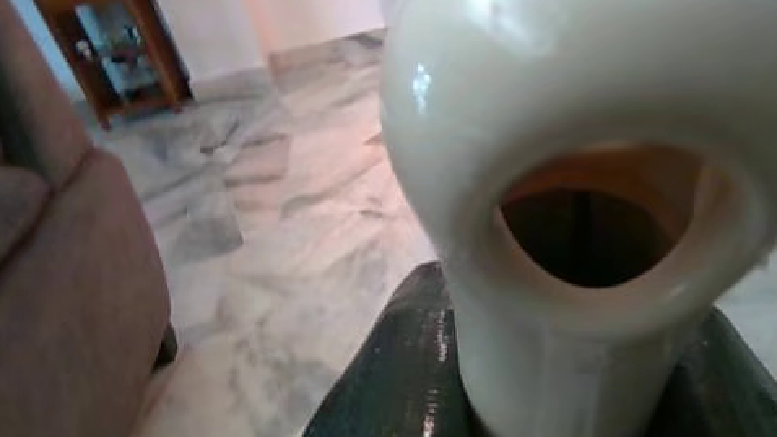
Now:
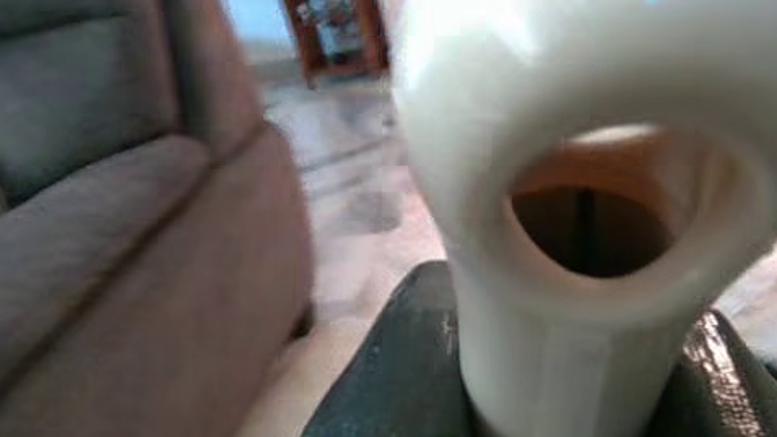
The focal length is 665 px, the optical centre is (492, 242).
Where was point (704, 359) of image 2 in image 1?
on the gripper
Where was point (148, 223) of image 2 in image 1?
out of view
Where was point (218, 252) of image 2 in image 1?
[76, 278]
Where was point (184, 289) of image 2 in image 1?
[49, 318]
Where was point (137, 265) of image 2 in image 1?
out of view
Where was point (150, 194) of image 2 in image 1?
out of view
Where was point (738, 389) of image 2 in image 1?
on the gripper
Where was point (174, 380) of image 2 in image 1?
[55, 411]
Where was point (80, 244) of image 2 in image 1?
out of view
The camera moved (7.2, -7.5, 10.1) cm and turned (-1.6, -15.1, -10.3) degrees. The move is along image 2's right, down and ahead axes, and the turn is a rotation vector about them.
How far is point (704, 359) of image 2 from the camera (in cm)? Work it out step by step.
In image 1: it moves with the camera, so can't triangulate
Depth ≈ 6.8 cm
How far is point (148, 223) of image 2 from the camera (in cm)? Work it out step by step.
In image 1: out of view, so can't triangulate
Depth ≈ 86.9 cm
